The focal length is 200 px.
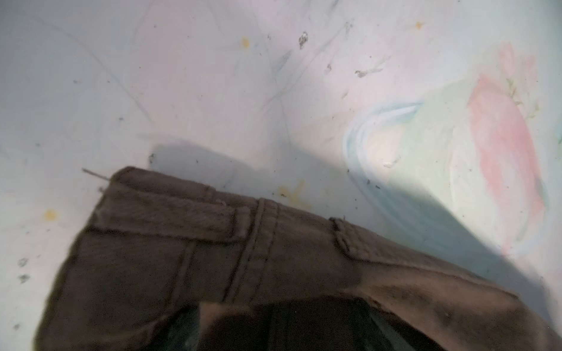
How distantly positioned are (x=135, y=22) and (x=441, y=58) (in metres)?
0.20

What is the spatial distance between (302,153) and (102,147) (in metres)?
0.10

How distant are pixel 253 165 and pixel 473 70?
0.20m

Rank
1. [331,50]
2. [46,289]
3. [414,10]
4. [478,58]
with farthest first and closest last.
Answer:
[478,58]
[414,10]
[331,50]
[46,289]

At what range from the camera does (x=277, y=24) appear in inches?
4.51

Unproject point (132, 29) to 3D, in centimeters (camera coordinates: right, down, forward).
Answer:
(-6.6, -6.0, 9.1)

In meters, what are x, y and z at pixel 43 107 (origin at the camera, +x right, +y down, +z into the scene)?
(-0.097, -0.026, 0.081)

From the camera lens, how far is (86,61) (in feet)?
0.28

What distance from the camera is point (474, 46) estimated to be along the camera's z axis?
171 millimetres

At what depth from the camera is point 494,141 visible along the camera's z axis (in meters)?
0.19

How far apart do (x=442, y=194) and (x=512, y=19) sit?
15.2 centimetres

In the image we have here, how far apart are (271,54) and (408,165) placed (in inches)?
4.75

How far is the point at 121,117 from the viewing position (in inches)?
3.55

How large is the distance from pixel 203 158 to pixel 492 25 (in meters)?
0.25

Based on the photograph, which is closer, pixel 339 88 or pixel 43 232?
pixel 43 232

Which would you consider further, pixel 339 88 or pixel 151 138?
pixel 339 88

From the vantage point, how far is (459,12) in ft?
0.54

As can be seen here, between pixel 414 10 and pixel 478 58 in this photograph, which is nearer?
pixel 414 10

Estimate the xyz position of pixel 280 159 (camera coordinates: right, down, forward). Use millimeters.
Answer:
(-1, -8, 117)

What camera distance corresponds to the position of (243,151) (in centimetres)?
11.0

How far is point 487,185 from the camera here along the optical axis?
0.19 meters

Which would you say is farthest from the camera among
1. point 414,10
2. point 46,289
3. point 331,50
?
point 414,10

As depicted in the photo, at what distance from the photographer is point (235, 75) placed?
107 mm
